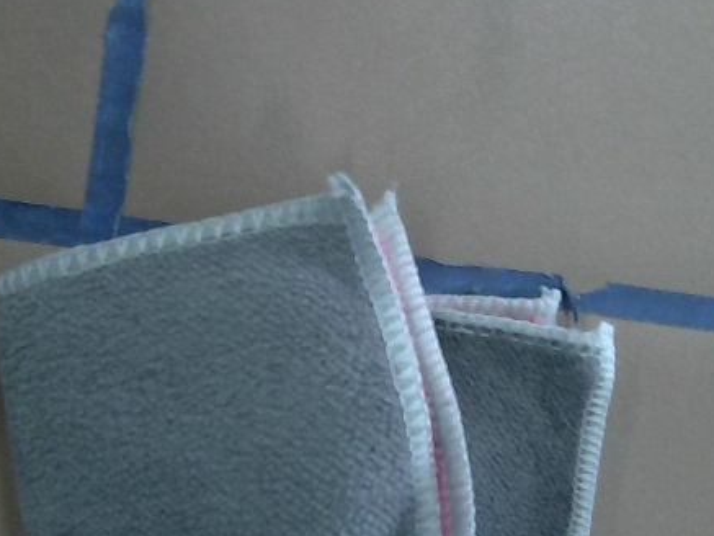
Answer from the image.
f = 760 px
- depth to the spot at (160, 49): 8.1 inches
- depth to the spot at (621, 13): 8.6 inches
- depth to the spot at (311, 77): 8.3 inches
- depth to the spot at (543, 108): 8.5 inches
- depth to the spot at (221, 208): 8.1 inches
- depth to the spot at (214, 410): 7.0 inches
